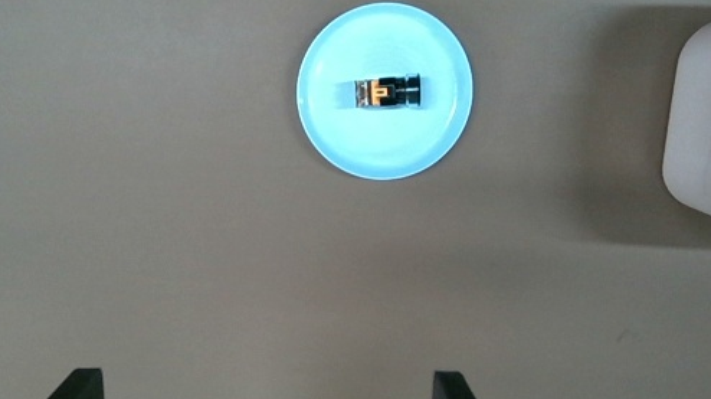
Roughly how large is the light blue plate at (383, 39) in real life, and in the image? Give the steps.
Actual size ≈ 18.5 cm
Edges: (384, 3), (384, 179)
Size in pixels = 179 - 3 = 176 px
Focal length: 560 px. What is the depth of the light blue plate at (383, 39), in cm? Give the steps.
Distance = focal length × actual size / size in pixels = 560 × 18.5 / 176 = 58.9 cm
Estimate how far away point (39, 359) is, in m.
0.687
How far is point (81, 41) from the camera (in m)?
0.619
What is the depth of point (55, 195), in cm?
65.0
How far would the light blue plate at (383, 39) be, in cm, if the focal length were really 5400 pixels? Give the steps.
Distance = focal length × actual size / size in pixels = 5400 × 18.5 / 176 = 567.6 cm
